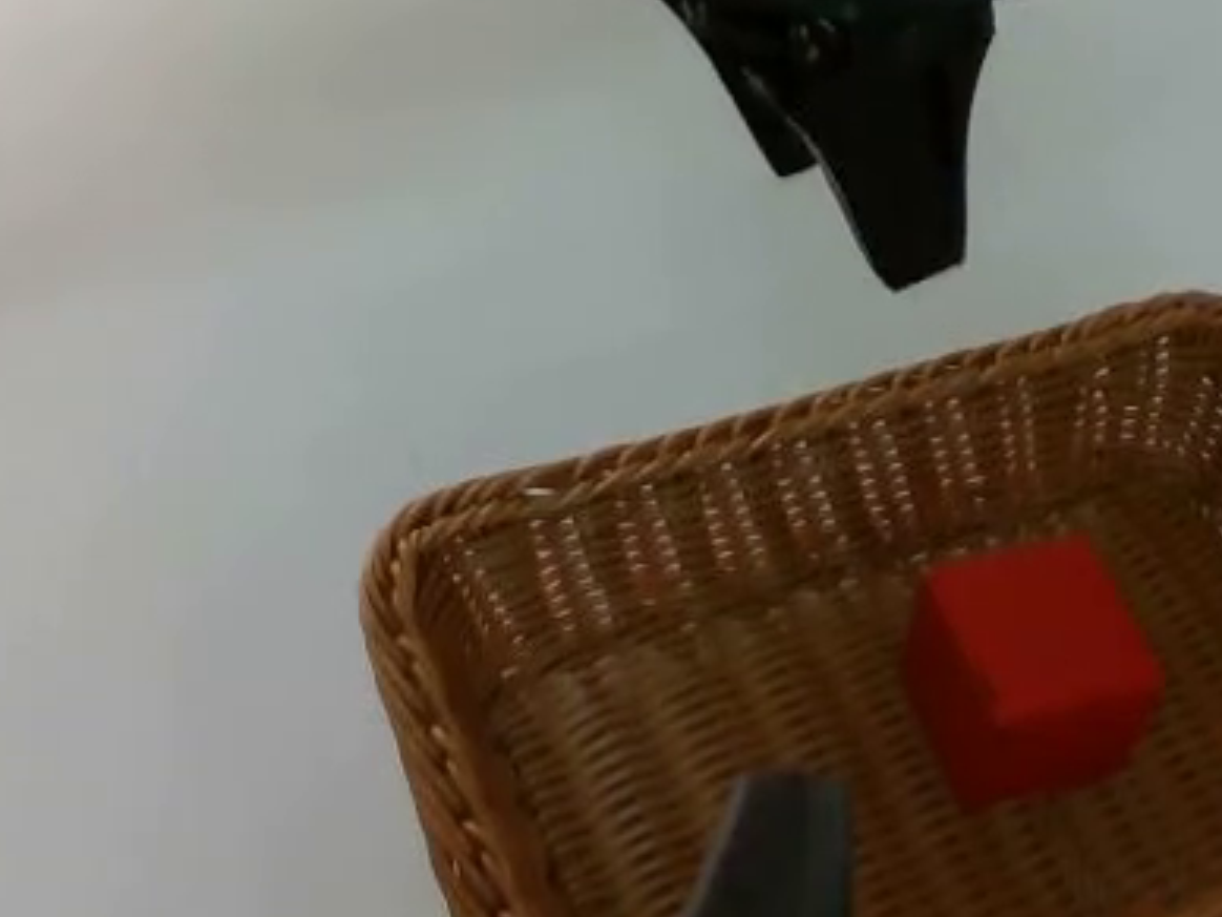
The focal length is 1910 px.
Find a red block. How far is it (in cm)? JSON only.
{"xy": [1031, 672], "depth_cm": 49.5}
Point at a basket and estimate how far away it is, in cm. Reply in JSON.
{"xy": [640, 625], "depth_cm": 55.0}
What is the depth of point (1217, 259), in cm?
70.3
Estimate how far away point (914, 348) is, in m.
0.66
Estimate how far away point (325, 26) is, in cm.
72.7
